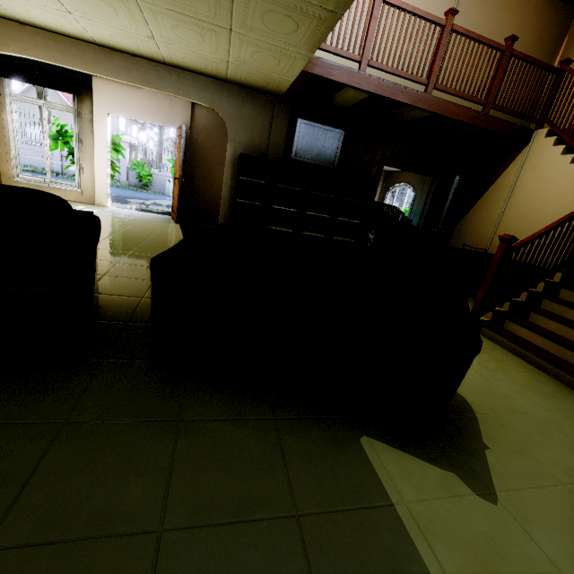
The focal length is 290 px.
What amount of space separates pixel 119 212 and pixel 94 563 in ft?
23.9

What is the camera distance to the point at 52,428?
4.23 feet

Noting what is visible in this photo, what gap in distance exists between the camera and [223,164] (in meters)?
7.42

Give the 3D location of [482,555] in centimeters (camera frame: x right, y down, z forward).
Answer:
(76, 105, 112)

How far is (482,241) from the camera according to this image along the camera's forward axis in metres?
5.80

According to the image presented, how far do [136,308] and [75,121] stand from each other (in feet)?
21.5

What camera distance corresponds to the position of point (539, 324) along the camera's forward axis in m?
3.24

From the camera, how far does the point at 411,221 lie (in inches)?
383

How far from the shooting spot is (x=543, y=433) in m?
1.91

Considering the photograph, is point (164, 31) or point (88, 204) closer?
point (164, 31)

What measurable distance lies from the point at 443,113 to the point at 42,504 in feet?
19.9

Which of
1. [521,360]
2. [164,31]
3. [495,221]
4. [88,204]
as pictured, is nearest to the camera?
[521,360]

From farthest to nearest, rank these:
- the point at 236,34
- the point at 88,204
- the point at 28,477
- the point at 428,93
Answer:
the point at 88,204
the point at 428,93
the point at 236,34
the point at 28,477

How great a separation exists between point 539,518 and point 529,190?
18.3 ft

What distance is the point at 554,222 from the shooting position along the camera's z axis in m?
3.28

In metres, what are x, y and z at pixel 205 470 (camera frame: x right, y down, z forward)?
(-0.35, 0.79, 1.24)

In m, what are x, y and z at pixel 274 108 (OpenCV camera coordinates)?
(-0.23, -3.34, 5.36)

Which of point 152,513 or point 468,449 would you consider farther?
point 468,449

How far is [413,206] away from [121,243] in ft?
32.0

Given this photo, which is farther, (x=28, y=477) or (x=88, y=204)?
(x=88, y=204)

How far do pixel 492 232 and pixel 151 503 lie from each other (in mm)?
6688

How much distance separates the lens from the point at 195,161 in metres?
7.26

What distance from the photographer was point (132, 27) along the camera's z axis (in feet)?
12.2
